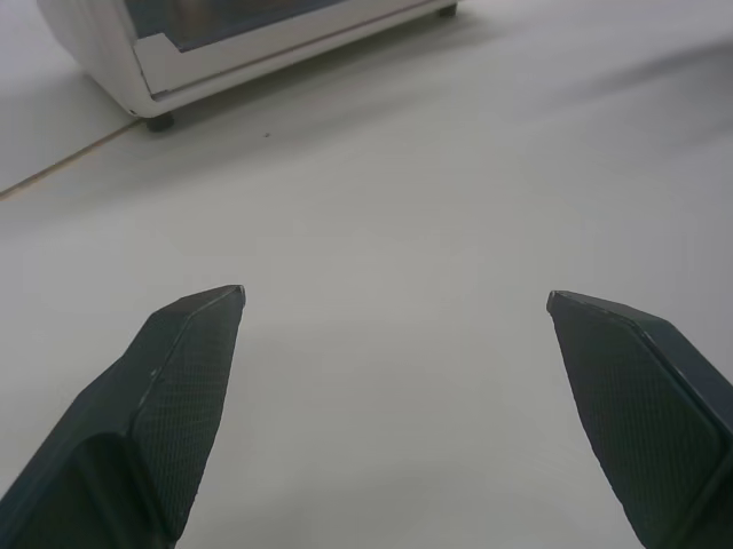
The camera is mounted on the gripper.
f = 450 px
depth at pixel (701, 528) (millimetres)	59
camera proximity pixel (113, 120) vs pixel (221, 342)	pixel (221, 342)
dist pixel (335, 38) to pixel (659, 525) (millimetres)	314
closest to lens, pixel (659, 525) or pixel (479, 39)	pixel (659, 525)
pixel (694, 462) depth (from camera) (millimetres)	59
